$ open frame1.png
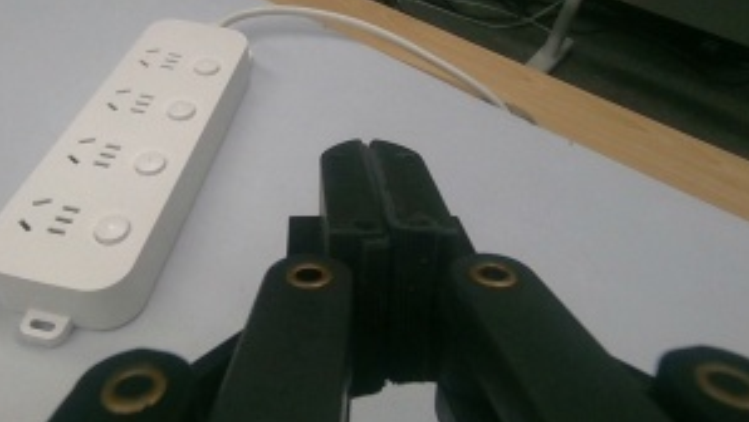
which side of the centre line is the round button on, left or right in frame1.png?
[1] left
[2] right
[1] left
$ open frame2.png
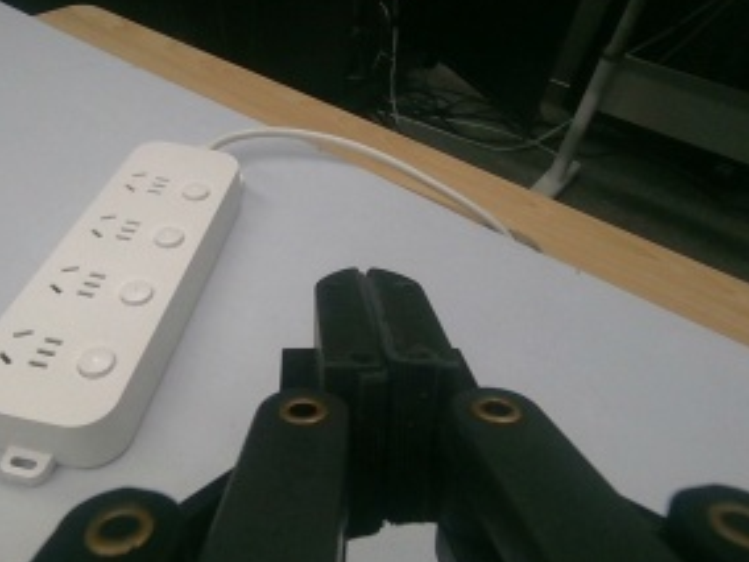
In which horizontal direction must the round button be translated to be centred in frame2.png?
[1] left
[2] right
[2] right
